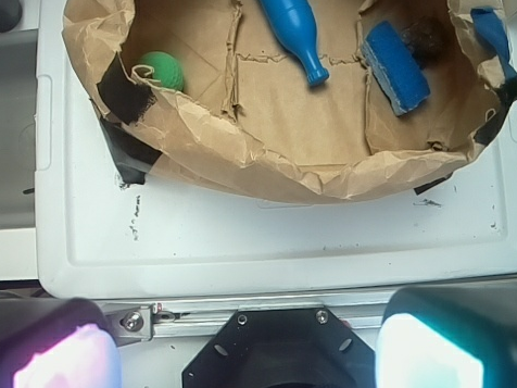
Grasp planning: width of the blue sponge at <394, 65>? 1.2 inches
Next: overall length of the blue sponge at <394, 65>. 2.7 inches
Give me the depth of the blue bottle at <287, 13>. 10.6 inches
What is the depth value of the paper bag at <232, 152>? 6.6 inches
